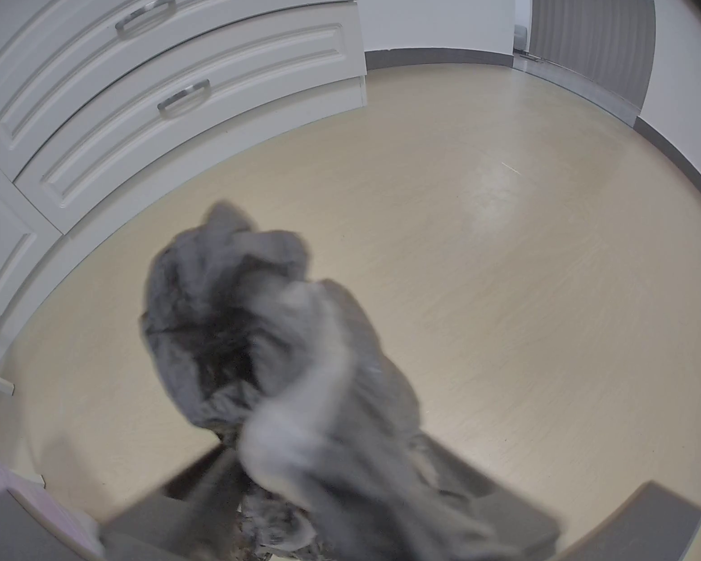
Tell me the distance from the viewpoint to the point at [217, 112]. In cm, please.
37.3 centimetres
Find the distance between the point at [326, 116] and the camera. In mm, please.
515 millimetres
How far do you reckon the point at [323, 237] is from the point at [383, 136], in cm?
28.6 centimetres
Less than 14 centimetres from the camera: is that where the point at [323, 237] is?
nope
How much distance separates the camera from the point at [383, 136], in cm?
41.5 centimetres
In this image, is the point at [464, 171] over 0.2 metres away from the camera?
yep
